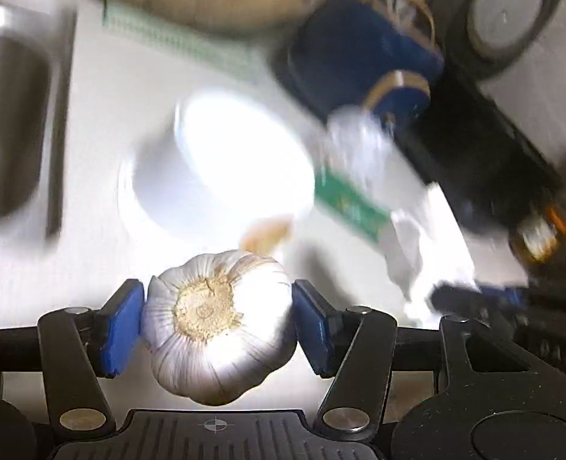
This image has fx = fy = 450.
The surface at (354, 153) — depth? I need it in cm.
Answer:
Approx. 51.6cm
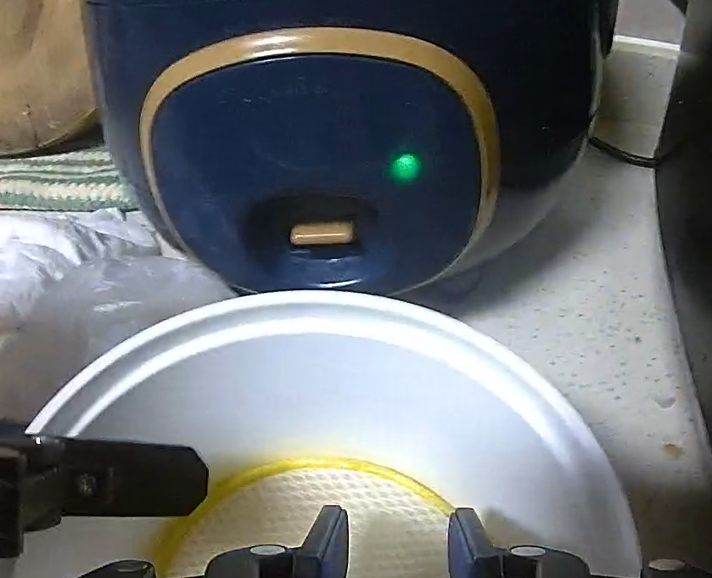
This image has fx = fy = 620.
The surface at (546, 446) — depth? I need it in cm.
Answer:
Approx. 13.1cm
